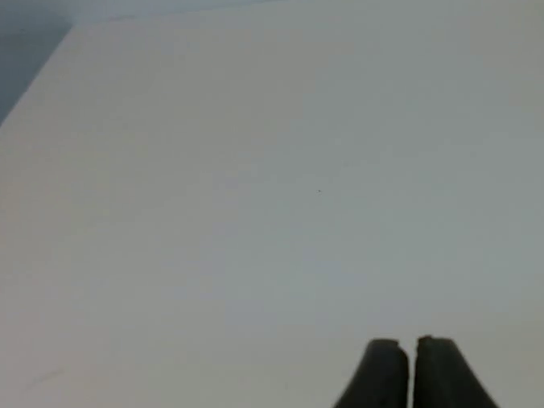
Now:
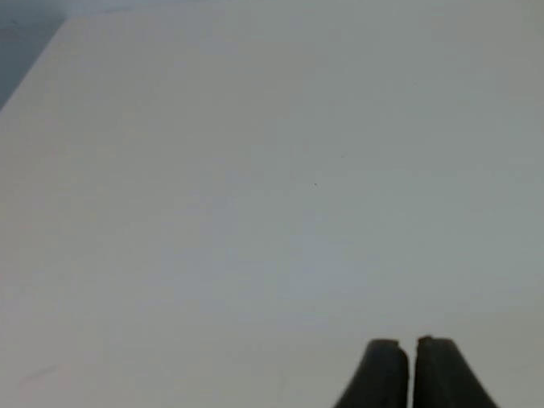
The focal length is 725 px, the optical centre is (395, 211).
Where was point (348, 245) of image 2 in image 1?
[352, 251]
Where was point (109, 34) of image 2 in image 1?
[114, 41]
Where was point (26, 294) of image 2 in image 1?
[30, 299]
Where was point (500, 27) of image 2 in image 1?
[504, 36]
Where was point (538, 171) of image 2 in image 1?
[542, 179]
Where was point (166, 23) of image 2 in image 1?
[171, 31]
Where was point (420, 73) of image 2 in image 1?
[424, 81]
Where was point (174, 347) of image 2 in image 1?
[176, 352]
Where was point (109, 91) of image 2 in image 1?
[114, 97]
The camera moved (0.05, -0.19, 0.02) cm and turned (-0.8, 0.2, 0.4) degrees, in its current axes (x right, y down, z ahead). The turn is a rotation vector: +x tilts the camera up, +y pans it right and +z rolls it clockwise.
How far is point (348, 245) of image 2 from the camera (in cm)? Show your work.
Match in image 1: (352, 251)
Lens distortion: small
Corrected for the turn = (352, 251) rotated by (0.8, -0.2, -0.4) degrees = (350, 241)
Shift in y = 241 - 245 = -4 px, too small to triangulate
Estimated depth ≈ 35.9 cm
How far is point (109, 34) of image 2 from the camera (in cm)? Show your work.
Match in image 1: (114, 41)
Lens distortion: small
Corrected for the turn = (114, 41) rotated by (0.8, -0.2, -0.4) degrees = (109, 32)
Shift in y = 32 - 34 = -2 px, too small to triangulate
Estimated depth ≈ 56.9 cm
